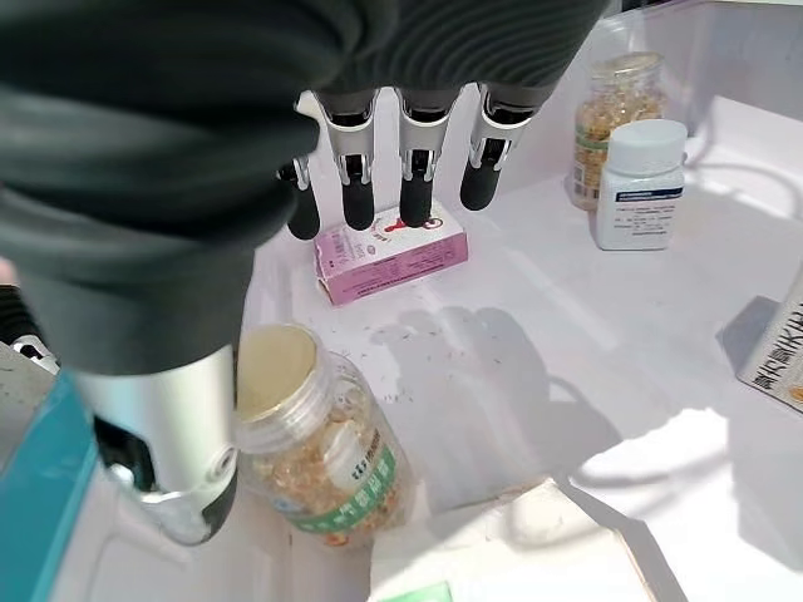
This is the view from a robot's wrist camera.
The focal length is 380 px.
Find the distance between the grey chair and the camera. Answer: No grey chair in view, so I can't say.
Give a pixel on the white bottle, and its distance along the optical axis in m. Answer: column 641, row 184, 0.223 metres
